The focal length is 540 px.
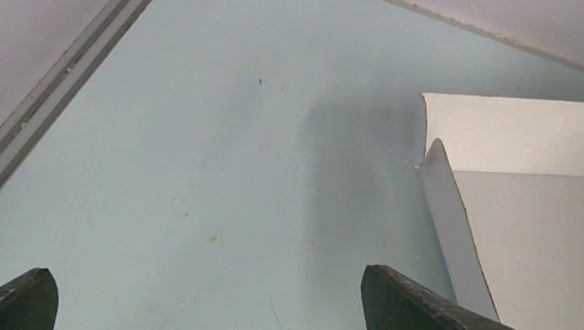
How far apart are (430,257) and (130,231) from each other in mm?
238

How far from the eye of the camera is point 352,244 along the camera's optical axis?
0.436 m

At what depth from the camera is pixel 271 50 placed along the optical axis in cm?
54.6

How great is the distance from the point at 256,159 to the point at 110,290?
166 millimetres

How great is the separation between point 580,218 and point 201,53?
35.2cm

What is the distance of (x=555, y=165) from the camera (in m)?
0.470

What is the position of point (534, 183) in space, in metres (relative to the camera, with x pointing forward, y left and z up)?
(0.461, -0.190, -0.017)

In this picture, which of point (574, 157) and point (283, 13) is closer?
point (574, 157)

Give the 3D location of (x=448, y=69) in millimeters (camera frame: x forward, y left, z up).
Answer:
(579, -152, 94)

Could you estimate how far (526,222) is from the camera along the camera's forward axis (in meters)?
0.433

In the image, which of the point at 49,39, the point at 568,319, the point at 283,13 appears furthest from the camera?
the point at 283,13

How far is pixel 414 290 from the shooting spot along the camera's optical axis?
0.122m

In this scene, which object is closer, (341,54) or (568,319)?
(568,319)

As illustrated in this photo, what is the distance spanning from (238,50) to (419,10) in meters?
0.225

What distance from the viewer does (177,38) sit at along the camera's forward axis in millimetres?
532

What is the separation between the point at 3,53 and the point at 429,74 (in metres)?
0.404

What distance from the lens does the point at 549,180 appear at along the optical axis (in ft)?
1.532

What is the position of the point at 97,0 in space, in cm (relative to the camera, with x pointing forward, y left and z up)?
(57.9, 21.3, 17.9)

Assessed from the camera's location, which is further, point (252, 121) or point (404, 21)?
point (404, 21)

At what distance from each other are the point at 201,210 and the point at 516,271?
0.234 metres

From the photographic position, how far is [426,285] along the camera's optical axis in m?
0.428

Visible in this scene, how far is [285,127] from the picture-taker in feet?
1.613

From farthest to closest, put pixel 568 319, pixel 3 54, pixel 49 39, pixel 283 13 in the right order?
pixel 283 13 → pixel 49 39 → pixel 3 54 → pixel 568 319
